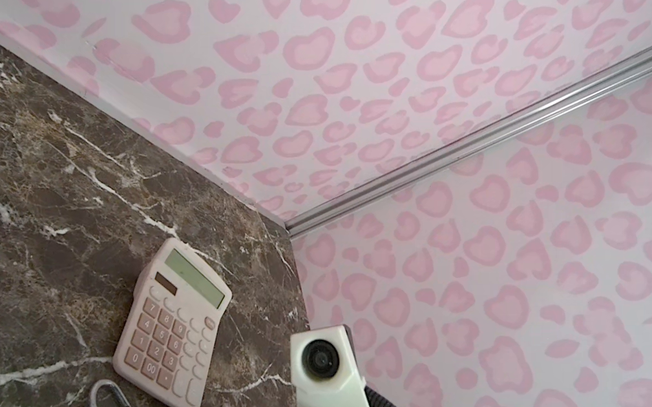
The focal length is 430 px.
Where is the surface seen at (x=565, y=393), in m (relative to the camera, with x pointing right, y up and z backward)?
(0.382, -0.287, -0.733)

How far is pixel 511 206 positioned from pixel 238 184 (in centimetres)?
51.6

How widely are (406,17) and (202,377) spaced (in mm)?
497

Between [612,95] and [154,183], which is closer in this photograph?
[154,183]

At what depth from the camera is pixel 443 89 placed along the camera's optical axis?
29.28 inches

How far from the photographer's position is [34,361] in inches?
12.91

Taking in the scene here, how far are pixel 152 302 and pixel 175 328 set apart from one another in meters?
0.039

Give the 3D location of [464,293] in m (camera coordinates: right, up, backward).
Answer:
(0.255, -0.157, -0.833)

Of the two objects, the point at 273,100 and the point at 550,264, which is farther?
the point at 550,264

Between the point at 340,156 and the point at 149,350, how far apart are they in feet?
1.643

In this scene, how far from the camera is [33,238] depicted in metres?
0.364

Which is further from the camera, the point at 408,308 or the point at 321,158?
the point at 408,308

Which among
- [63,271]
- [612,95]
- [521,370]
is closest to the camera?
[63,271]

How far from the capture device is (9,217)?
1.151ft

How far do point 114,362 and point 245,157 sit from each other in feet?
1.372

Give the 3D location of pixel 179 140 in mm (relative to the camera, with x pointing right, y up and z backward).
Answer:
(-228, 91, -656)

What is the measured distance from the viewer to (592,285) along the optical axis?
0.761 metres

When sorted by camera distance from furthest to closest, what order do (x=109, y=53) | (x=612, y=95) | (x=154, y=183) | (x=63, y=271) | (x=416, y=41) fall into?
(x=612, y=95) > (x=416, y=41) > (x=154, y=183) > (x=109, y=53) > (x=63, y=271)

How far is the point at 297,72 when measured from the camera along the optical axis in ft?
2.024

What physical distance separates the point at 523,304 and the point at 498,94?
351 mm

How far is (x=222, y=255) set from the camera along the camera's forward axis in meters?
0.645

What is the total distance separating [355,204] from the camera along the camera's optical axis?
943 millimetres

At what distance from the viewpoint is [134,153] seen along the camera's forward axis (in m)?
0.540
